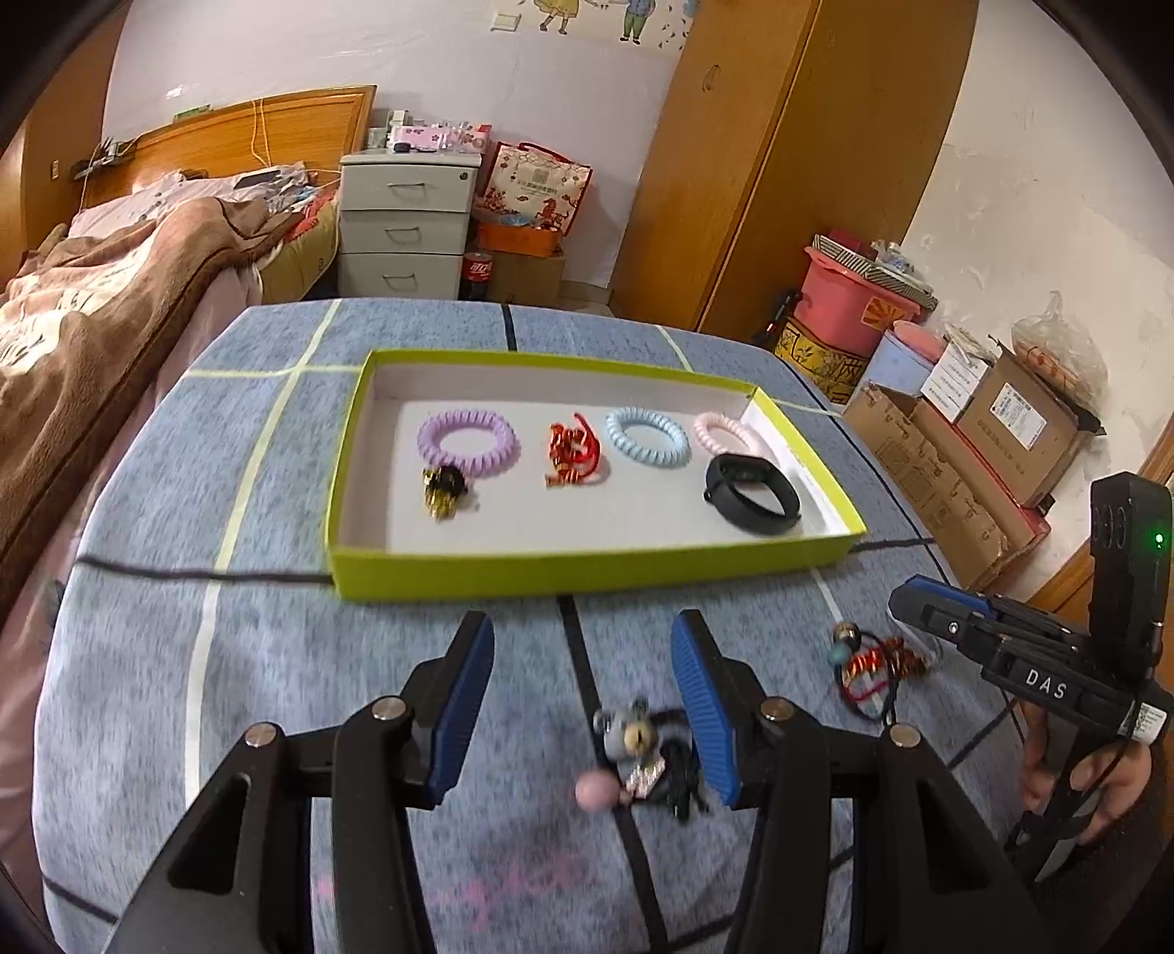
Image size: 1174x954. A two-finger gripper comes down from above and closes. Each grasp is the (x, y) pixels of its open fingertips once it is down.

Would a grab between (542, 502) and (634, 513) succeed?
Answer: No

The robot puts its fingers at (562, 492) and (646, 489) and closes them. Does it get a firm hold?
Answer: No

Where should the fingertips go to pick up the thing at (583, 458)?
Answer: [[531, 449], [614, 459]]

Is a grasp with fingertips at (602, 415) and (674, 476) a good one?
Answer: Yes

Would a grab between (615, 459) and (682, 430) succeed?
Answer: Yes

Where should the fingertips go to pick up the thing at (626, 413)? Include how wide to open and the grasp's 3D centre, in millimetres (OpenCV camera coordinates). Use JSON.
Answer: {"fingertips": [[597, 436], [693, 449]], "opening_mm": 66, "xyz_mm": [42, -39, 277]}

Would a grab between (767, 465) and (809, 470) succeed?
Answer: Yes

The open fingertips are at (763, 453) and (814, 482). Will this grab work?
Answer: No

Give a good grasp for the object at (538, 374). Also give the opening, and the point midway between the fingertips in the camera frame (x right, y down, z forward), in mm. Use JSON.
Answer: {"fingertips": [[320, 425], [406, 437]], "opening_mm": 51, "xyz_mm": [-115, -39, 216]}

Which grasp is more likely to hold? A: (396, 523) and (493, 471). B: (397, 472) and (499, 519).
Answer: B

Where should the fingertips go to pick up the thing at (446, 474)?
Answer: [[408, 476], [486, 514]]

